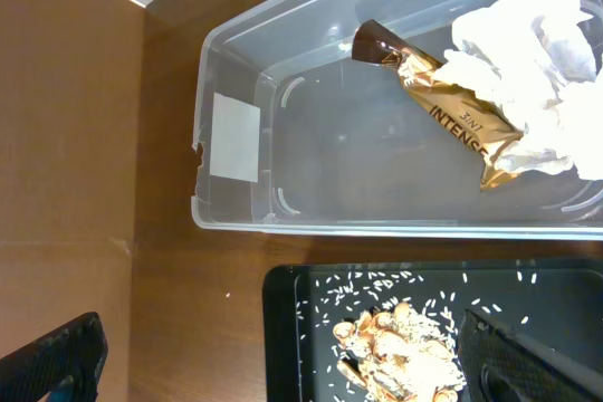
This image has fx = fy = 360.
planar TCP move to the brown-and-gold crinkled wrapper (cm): right by 13; up by 2
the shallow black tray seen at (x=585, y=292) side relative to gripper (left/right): right
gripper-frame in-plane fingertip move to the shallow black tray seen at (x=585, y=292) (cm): right by 19; down by 8
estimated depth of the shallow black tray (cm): 23
